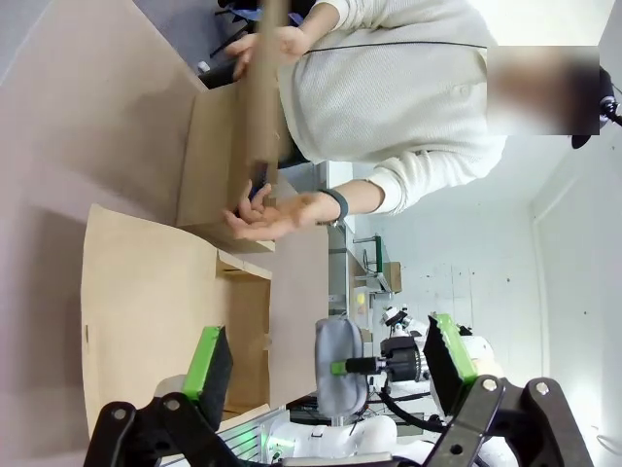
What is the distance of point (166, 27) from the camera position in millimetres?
1521

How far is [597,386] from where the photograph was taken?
218.7 centimetres

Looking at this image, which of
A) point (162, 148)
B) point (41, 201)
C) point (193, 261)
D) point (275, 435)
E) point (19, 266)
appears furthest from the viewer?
point (275, 435)

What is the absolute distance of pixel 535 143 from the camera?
2.866 m

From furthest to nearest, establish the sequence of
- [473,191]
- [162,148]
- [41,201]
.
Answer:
[473,191]
[162,148]
[41,201]

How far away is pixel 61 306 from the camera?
0.967ft

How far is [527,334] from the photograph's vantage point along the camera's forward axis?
10.581 ft

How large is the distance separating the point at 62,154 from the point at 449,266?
385.9cm

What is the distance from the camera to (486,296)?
137.28 inches

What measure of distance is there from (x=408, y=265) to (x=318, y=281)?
112.13 inches

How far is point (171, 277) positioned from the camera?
0.355 metres

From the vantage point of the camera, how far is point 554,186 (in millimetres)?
3231

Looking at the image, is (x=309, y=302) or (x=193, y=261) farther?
(x=309, y=302)

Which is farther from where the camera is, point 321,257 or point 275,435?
point 321,257

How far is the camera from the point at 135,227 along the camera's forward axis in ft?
1.019

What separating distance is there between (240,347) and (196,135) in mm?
360

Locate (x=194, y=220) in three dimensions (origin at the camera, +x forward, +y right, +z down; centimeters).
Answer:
(47.1, -16.1, -2.5)

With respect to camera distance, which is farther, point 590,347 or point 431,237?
point 431,237

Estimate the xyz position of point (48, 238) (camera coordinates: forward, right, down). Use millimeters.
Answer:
(286, -265, 0)

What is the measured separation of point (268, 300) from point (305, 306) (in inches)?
17.61

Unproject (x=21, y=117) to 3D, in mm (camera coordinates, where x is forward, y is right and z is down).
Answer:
(248, -285, -120)

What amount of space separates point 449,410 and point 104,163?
1.378 ft

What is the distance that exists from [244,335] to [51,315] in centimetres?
35.2
